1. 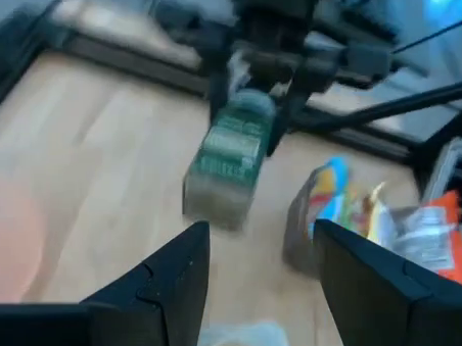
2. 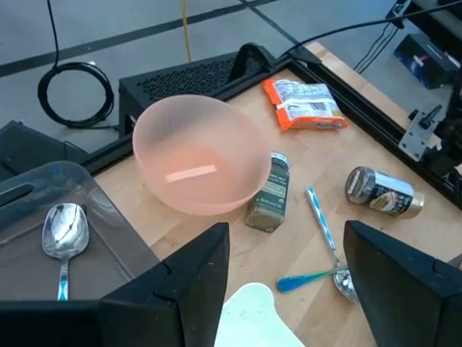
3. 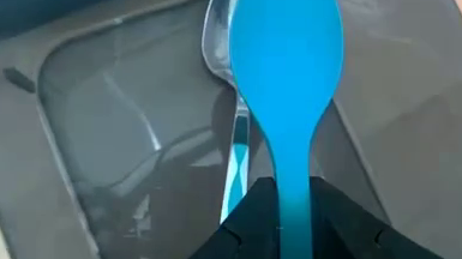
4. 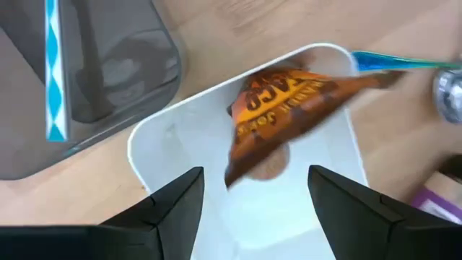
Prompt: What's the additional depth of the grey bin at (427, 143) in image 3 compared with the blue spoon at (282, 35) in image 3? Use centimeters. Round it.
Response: My estimate is 7 cm.

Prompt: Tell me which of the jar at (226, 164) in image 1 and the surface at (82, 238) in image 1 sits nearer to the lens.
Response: The jar at (226, 164) in image 1 is nearer.

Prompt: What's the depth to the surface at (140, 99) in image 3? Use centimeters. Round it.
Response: The camera is 17 cm from the surface at (140, 99) in image 3.

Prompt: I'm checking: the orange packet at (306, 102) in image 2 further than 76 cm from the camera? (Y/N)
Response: N

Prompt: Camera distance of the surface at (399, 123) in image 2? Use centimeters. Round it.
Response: Roughly 67 cm from the viewpoint.

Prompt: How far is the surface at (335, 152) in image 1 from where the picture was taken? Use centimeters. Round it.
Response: 63 cm.

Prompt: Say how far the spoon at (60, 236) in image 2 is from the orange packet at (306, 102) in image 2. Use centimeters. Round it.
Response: Just about 44 cm.

